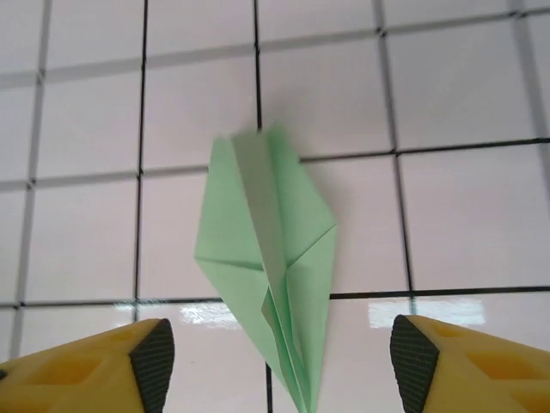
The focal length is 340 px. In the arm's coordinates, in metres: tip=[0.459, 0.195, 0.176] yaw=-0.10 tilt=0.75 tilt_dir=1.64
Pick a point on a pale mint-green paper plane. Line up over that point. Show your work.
Pale mint-green paper plane: at (266, 240)
Going straight down, the gripper lands at: (313, 316)
Offset right in the image ≈ -0.027 m
Offset up in the image ≈ 0.050 m
Image right, in the arm's axes = (cos(yaw), sin(yaw)) = (cos(-0.10), sin(-0.10)) = (0.995, -0.100)
Image up, in the arm's axes = (-sin(yaw), cos(yaw)) = (0.100, 0.995)
Move = offset right × image right + offset up × image up = -0.027 × (0.995, -0.100) + 0.050 × (0.100, 0.995) = (-0.022, 0.052) m
Goal = tip + move = (0.459, 0.195) + (-0.022, 0.052) = (0.437, 0.247) m
Distance to move = √((-0.022)² + 0.052²) = 0.056 m
Lined up before moving (within 0.02 m)? 0.056 ≥ 0.02, so no
